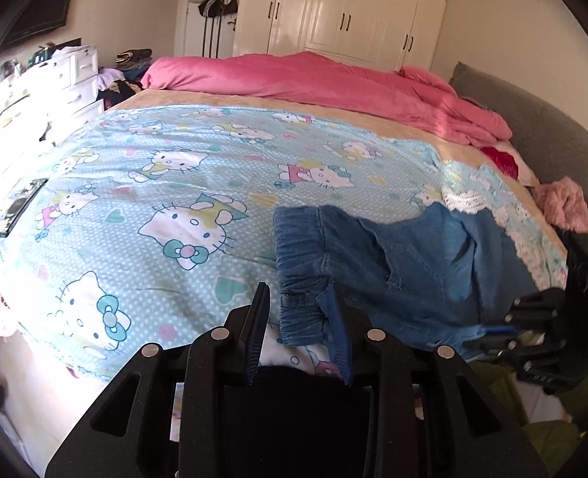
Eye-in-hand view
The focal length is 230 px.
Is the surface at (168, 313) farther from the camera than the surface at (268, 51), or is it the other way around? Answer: The surface at (268, 51) is farther.
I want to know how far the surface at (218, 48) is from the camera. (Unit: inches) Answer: Its depth is about 90.4 inches.
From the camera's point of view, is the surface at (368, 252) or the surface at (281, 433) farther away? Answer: Farther: the surface at (368, 252)
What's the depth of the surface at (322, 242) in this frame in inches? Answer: 7.8 inches or so.
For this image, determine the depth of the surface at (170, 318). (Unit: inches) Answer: Its depth is about 6.8 inches.
